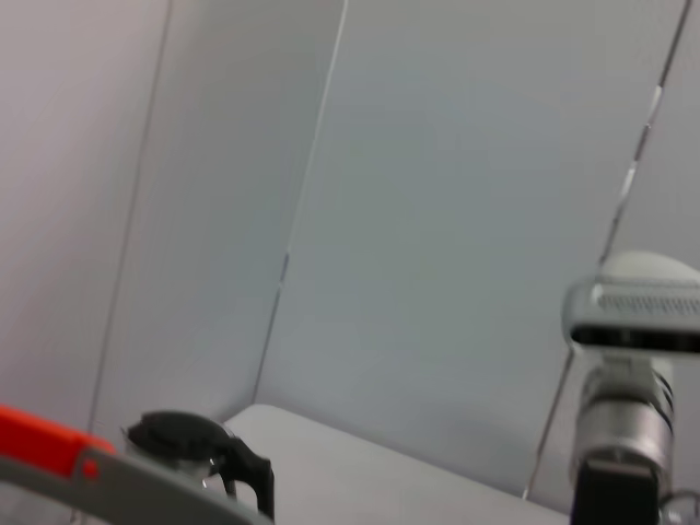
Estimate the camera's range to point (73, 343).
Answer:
0.533 metres.
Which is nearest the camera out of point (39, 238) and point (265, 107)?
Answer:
Point (39, 238).
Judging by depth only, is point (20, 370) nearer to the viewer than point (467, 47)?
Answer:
Yes.
